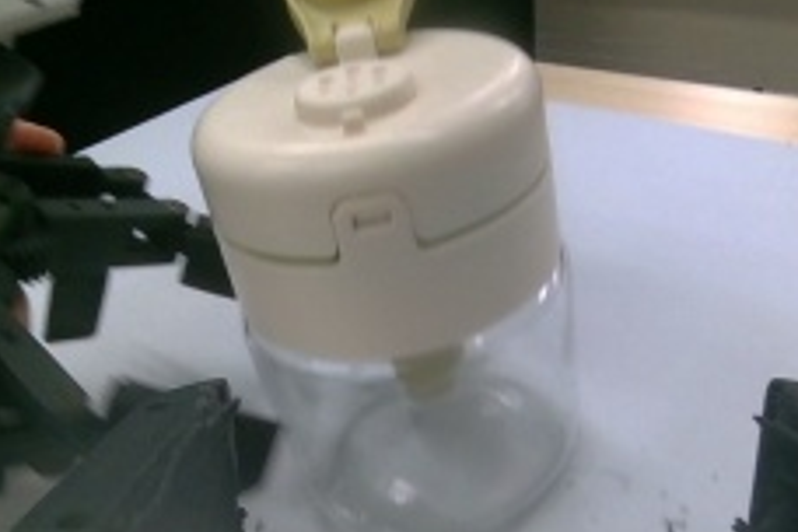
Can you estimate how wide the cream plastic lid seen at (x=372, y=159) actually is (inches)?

2.7 in

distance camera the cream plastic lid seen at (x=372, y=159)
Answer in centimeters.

13.7 cm

